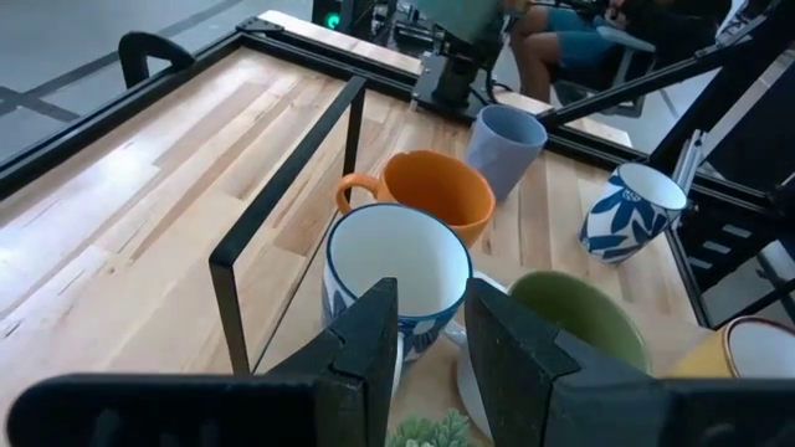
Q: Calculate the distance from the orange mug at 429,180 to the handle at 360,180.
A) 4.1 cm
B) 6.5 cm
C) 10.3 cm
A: B)
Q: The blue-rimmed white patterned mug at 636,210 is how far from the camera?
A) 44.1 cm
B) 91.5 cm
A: A)
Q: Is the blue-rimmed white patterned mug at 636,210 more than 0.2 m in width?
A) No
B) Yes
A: A)
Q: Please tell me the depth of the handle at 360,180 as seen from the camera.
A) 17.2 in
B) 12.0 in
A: B)
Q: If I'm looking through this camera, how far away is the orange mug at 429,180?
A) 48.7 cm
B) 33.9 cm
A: B)
